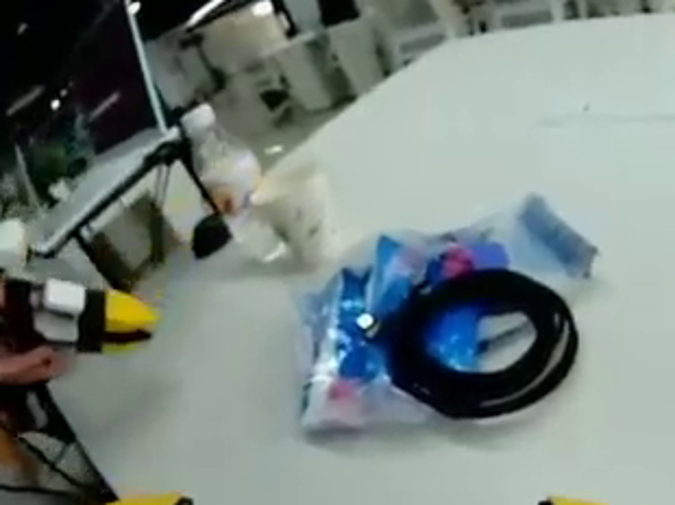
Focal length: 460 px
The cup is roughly 2.6 in across.
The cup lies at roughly 15.5 in from the camera.
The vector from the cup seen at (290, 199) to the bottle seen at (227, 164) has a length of 3.4 in.
